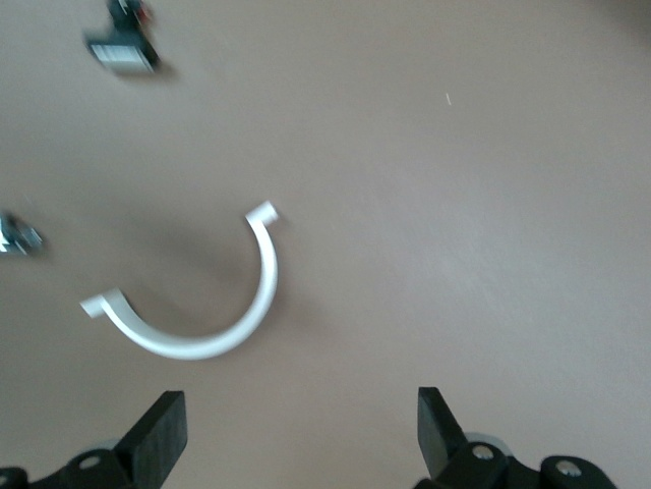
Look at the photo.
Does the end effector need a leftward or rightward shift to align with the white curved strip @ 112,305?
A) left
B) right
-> A
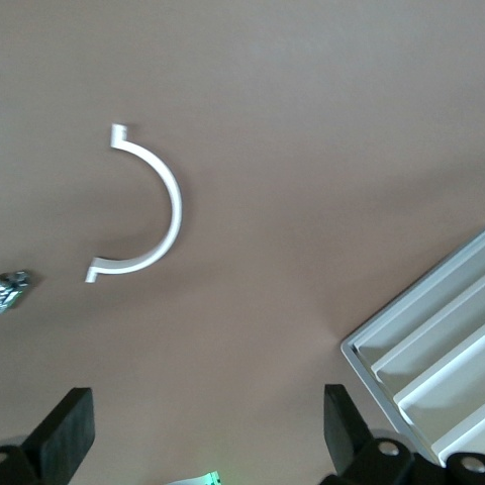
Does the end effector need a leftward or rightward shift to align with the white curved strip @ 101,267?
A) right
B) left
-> B
